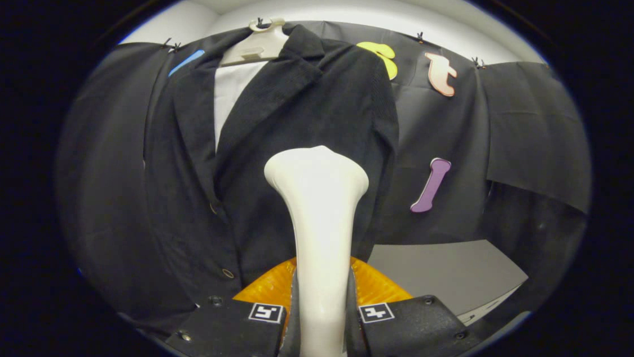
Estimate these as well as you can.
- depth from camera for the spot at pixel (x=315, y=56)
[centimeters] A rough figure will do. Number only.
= 19
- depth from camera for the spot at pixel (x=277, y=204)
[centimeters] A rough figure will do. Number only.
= 21
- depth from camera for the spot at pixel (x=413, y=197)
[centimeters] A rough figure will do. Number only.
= 73
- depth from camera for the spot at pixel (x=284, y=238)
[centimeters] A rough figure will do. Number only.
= 21
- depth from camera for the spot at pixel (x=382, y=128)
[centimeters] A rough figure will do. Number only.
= 21
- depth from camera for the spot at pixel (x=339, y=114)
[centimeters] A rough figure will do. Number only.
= 20
